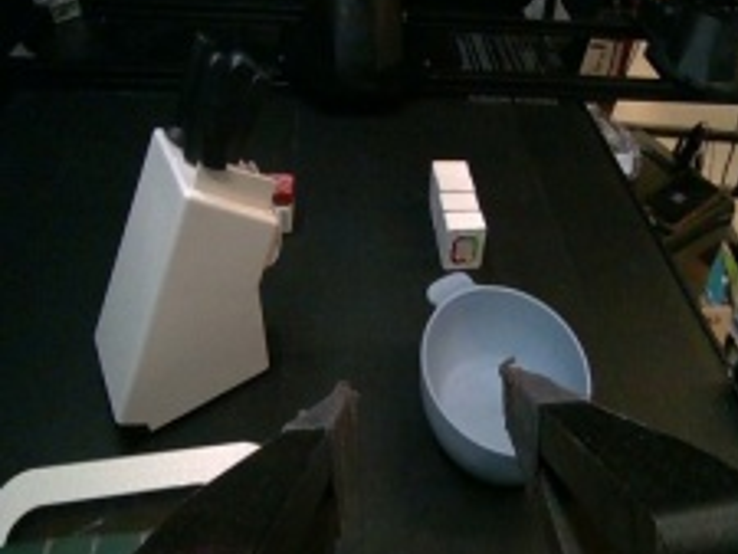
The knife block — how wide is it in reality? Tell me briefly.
The knife block: about 4.0 inches.

